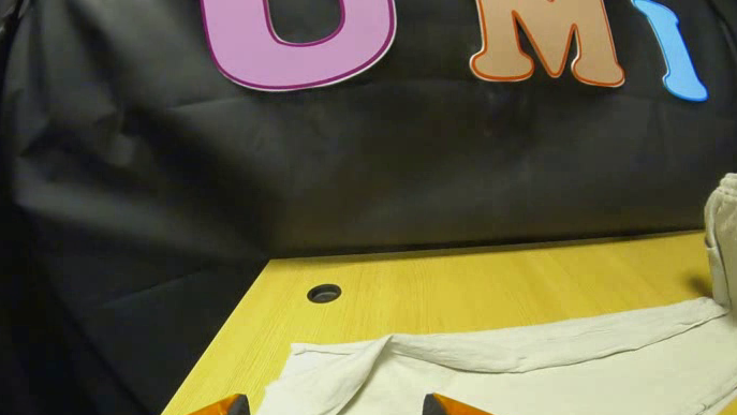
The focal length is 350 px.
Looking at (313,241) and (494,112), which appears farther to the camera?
(313,241)

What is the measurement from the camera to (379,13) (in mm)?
405

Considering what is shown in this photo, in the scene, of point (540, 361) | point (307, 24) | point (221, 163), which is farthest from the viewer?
point (221, 163)

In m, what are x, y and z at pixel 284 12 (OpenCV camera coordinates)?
(-0.106, -0.317, 0.400)

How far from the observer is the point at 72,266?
0.466m

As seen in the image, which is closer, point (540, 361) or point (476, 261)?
point (540, 361)

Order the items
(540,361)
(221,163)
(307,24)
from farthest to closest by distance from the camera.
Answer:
(221,163)
(307,24)
(540,361)

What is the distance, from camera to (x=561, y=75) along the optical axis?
0.448m

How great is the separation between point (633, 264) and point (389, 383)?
1.565 ft

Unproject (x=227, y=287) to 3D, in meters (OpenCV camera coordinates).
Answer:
(-0.251, 0.158, 0.560)

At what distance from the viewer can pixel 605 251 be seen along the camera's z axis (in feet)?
1.657

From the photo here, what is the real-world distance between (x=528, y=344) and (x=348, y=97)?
414 millimetres

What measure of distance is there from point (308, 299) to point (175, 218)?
0.273 meters

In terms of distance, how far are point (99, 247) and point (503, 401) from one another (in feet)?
2.167

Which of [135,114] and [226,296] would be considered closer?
[135,114]

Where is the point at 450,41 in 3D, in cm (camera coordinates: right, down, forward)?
(11.9, -27.2, 42.9)

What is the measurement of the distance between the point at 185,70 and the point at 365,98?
10.52 inches

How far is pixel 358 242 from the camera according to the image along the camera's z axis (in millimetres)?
562

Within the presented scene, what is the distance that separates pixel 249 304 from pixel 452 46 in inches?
20.47

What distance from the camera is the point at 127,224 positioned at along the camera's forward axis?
48.3 centimetres

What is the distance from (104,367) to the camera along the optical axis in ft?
1.588

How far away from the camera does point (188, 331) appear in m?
0.551

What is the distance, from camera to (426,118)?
0.474 metres
